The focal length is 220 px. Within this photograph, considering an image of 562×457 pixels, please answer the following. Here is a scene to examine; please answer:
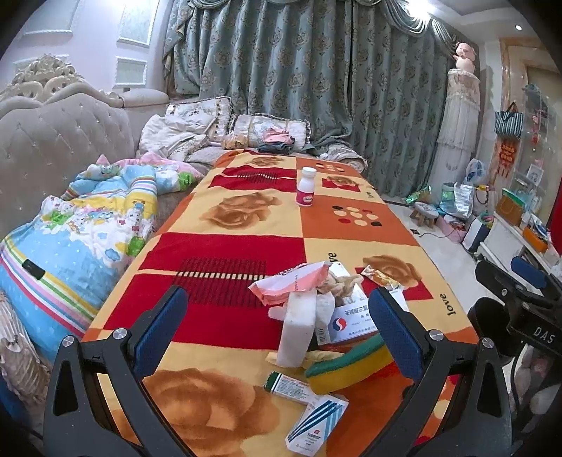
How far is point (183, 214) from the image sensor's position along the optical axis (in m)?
0.509

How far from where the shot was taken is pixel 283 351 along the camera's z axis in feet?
0.659

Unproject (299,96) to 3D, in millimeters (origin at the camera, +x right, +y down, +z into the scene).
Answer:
(189, -1183, 1650)

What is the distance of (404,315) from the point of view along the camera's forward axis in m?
0.080

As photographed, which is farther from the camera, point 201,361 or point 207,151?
point 207,151

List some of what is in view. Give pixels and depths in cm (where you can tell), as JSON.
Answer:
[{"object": "white foam block", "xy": [294, 330], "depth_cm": 18.1}, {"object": "white bottle", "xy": [306, 192], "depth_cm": 60.0}, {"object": "tufted sofa", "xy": [63, 141]}, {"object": "pink wrapper", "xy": [289, 287], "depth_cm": 22.0}, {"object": "yellow-green sponge", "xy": [345, 367], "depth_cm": 15.9}]

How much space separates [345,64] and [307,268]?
7.131ft

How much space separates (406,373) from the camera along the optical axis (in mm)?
61

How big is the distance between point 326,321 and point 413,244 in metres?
0.406

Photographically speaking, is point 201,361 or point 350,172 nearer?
point 201,361

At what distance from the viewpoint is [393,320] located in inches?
3.21

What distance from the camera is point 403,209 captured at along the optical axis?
6.663 feet

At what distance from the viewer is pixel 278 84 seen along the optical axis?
64.11 inches

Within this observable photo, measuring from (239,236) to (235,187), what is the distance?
10.19 inches

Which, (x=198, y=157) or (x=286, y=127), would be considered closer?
(x=198, y=157)

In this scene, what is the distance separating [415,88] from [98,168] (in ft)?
9.275

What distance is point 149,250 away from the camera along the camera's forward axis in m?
0.385

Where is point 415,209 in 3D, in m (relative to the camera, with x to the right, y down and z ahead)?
(1.324, -0.197, 1.786)
